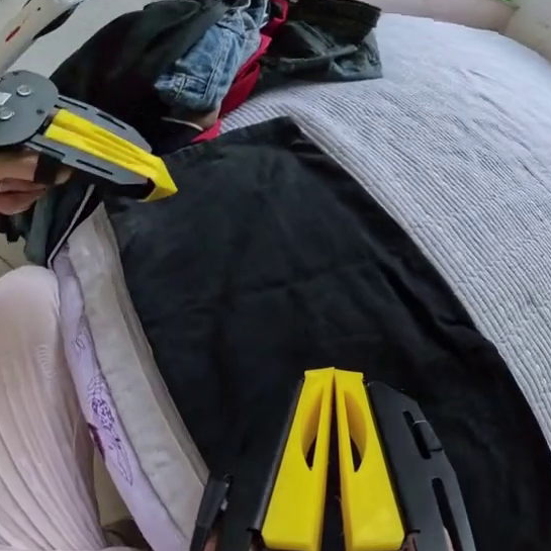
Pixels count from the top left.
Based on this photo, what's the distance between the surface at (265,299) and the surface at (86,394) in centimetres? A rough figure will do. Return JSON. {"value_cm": 22}
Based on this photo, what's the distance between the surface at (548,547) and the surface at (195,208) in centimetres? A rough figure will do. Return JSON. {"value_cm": 53}
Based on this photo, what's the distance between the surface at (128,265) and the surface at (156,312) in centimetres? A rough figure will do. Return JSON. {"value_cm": 7}
